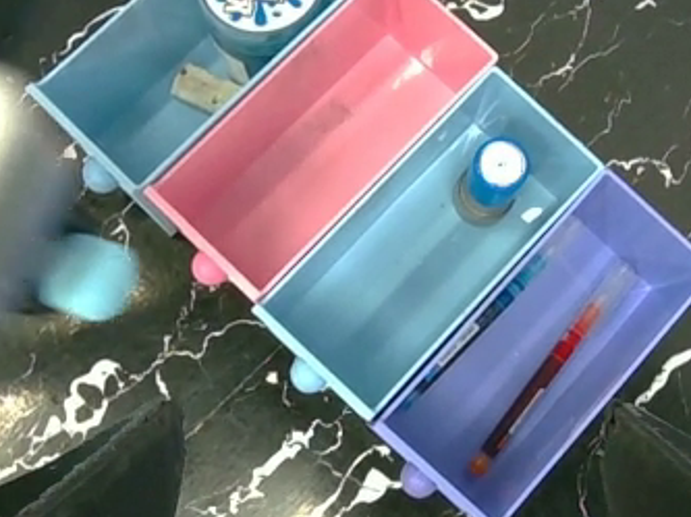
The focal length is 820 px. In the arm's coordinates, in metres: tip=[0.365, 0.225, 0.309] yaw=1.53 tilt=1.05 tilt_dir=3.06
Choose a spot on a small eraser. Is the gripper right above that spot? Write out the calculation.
Small eraser: at (196, 88)
Where the gripper would land: (358, 447)
Offset right in the image ≈ -0.089 m
Offset up in the image ≈ 0.194 m
Image right, in the arm's axes = (cos(yaw), sin(yaw)) = (cos(1.53), sin(1.53)) = (0.041, 0.999)
Image up, in the arm's axes = (-sin(yaw), cos(yaw)) = (-0.999, 0.041)
Move = offset right × image right + offset up × image up = -0.089 × (0.041, 0.999) + 0.194 × (-0.999, 0.041) = (-0.197, -0.081) m
New position = tip + move = (0.365, 0.225) + (-0.197, -0.081) = (0.168, 0.144) m
Length of the move = √((-0.197)² + (-0.081)²) = 0.213 m
Lined up (within 0.02 m)? 0.213 ≥ 0.02, so no
